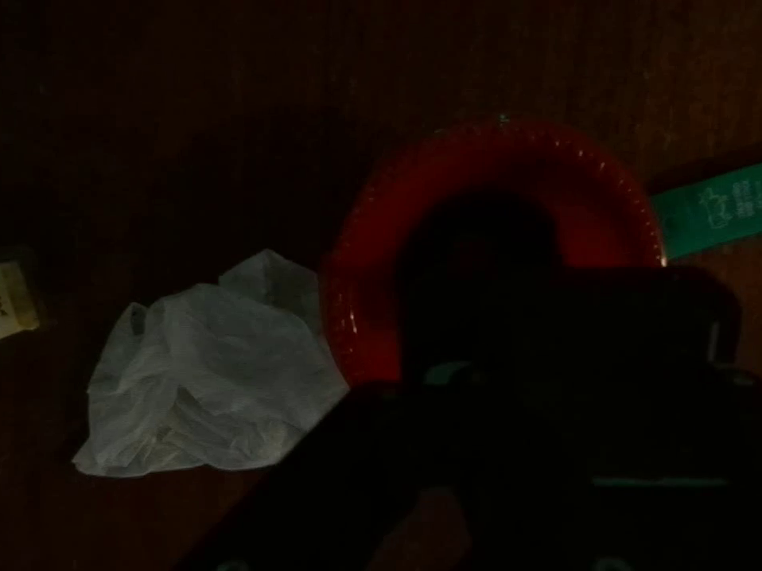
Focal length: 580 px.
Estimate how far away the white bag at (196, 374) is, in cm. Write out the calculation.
Real size ≈ 9.1 cm
Edge pixels: (174, 295), (222, 468)
Size in pixels = √((222 − 174)² + (468 − 295)²) = 180 px
Distance = focal length × real size / size in pixels = 580 × 9.1 / 180 = 29.3 cm
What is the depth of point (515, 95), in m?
0.277
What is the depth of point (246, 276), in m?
0.281
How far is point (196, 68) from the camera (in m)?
0.267
